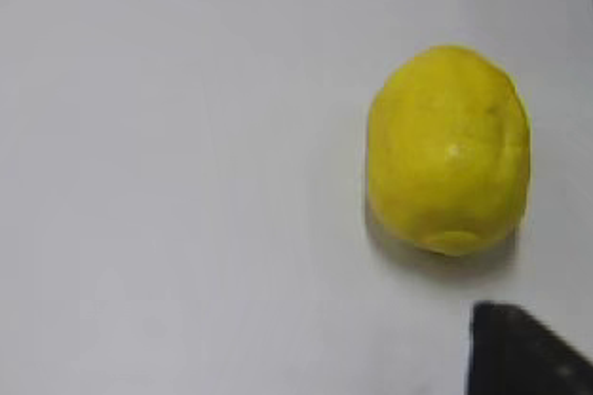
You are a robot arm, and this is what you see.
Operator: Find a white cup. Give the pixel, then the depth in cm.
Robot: This image doesn't seem to have a white cup in it.
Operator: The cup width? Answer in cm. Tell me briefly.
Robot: The camera can't see the cup from here.
